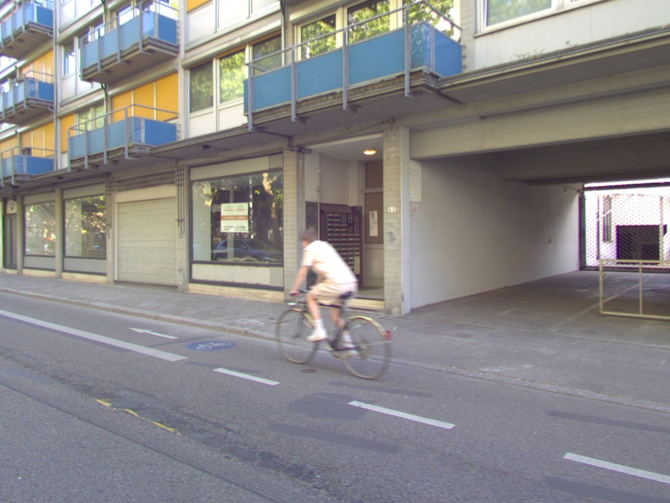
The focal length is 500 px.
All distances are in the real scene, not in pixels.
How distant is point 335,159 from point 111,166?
6.62 metres

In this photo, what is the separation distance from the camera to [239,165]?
1189 cm

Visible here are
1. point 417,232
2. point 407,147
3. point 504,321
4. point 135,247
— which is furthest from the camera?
point 135,247

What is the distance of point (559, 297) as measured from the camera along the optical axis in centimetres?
1146

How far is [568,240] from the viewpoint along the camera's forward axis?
1872 cm

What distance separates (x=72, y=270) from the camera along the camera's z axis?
1744 centimetres

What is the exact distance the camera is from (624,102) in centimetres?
759

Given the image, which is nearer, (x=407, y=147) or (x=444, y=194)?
(x=407, y=147)

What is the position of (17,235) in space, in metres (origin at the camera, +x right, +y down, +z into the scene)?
(-13.81, -0.66, 20.51)

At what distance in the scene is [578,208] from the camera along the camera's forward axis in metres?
19.8

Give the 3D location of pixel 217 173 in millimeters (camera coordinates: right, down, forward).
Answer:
(-3000, -1929, 12365)

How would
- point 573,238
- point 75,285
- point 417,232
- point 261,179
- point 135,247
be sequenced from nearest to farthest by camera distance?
point 417,232 < point 261,179 < point 135,247 < point 75,285 < point 573,238

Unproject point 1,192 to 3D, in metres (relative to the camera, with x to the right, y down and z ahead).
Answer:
(-14.29, -2.44, 20.06)

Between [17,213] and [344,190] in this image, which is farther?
[17,213]

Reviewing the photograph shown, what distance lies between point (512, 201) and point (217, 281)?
8.22m

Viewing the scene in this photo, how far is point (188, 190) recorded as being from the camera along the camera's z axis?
519 inches

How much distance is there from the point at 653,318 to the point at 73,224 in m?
18.1

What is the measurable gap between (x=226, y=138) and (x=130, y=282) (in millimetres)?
6800

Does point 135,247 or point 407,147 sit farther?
point 135,247

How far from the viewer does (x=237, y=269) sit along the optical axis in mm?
11997

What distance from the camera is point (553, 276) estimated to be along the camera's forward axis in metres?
17.1

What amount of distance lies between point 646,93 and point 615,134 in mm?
634

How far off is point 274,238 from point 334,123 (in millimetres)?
12567
